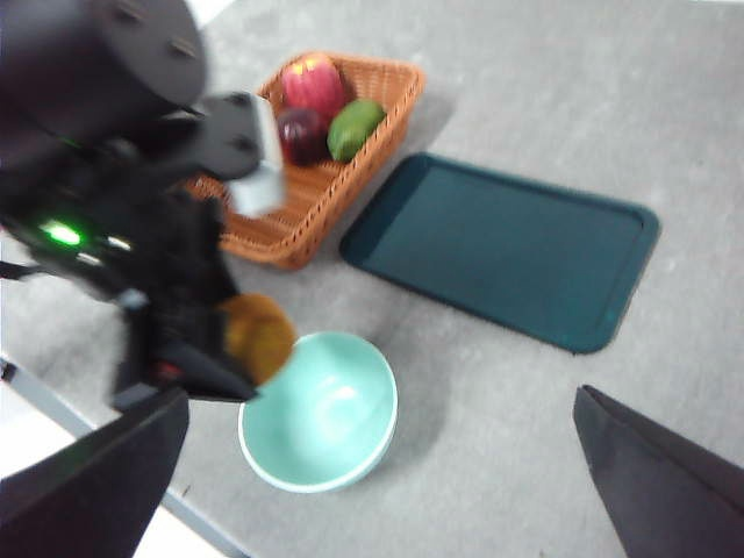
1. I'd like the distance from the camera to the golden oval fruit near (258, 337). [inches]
Approximately 11.9 in.
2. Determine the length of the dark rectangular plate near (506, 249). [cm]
It's 26.8 cm long.
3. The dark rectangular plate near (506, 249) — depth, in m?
Around 0.484 m.
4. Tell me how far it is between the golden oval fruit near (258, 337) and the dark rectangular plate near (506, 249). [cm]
Approximately 26.8 cm.
